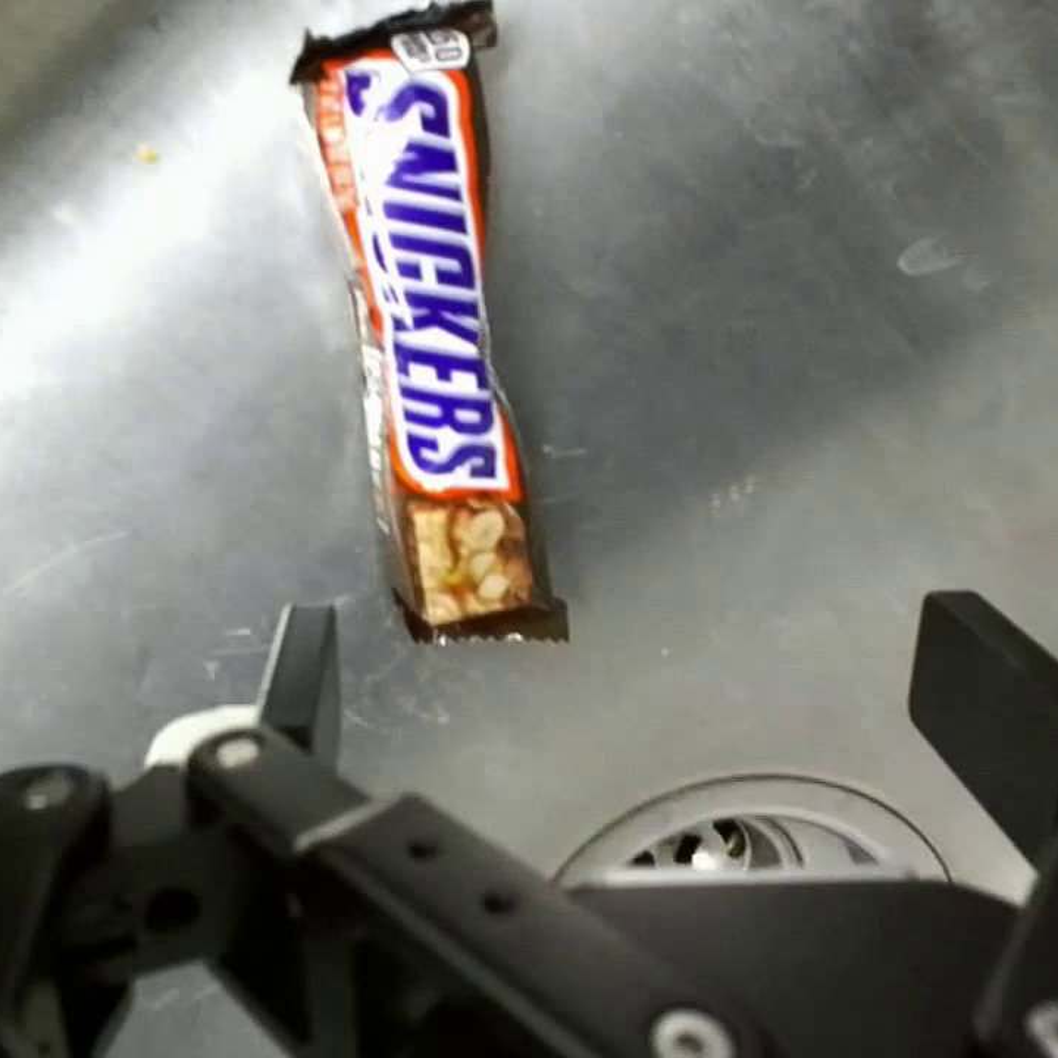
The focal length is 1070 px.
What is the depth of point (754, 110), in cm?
20.5
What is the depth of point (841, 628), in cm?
24.3
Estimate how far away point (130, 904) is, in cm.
10.2
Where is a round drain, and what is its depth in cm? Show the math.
Position in the image: (744, 825)
Endpoints: (601, 830), (911, 827)
Apparent span = √((911 − 601)² + (830 − 827)²) = 310 px
Real span ≈ 7.6 cm
Depth = focal length × real span / apparent span = 1070 × 7.6 / 310 = 26.2 cm
